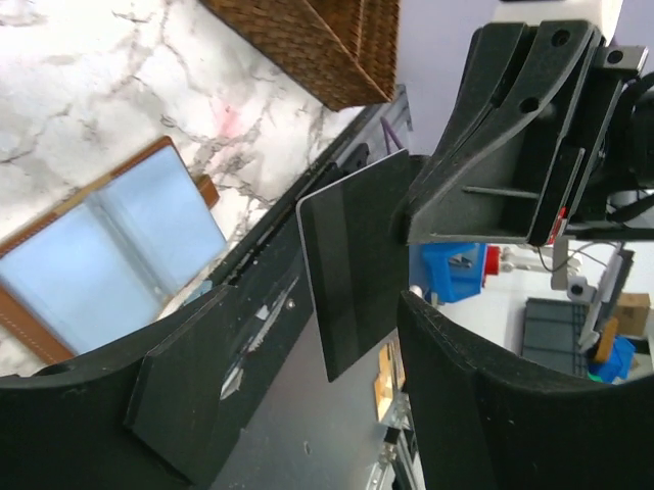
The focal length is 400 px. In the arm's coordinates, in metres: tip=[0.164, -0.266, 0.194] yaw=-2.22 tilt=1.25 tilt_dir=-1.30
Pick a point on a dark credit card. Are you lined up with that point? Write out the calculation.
Dark credit card: at (353, 265)
Where the gripper would land if it went straight down: (312, 300)
Error right in the picture ≈ 0.005 m
Error up in the picture ≈ 0.013 m
Picture right, in the arm's axes = (cos(yaw), sin(yaw)) = (cos(-2.22), sin(-2.22)) = (-0.605, -0.797)
Picture up, in the arm's axes = (-sin(yaw), cos(yaw)) = (0.797, -0.605)
Move = error right × picture right + error up × picture up = 0.005 × (-0.605, -0.797) + 0.013 × (0.797, -0.605) = (0.007, -0.012) m
New position = tip + move = (0.164, -0.266) + (0.007, -0.012) = (0.171, -0.278) m
Length of the move = √(0.007² + (-0.012)²) = 0.014 m
Lined up (within 0.02 m)? 0.014 < 0.02, so yes
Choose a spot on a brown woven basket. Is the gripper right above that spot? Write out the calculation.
Brown woven basket: at (317, 41)
Where the gripper would land if it went straight down: (312, 300)
Error right in the picture ≈ 0.190 m
Error up in the picture ≈ 0.204 m
Picture right, in the arm's axes = (cos(yaw), sin(yaw)) = (cos(-2.22), sin(-2.22)) = (-0.605, -0.797)
Picture up, in the arm's axes = (-sin(yaw), cos(yaw)) = (0.797, -0.605)
Move = error right × picture right + error up × picture up = 0.190 × (-0.605, -0.797) + 0.204 × (0.797, -0.605) = (0.048, -0.275) m
New position = tip + move = (0.164, -0.266) + (0.048, -0.275) = (0.212, -0.541) m
Length of the move = √(0.048² + (-0.275)²) = 0.279 m
Lined up (within 0.02 m)? 0.279 ≥ 0.02, so no
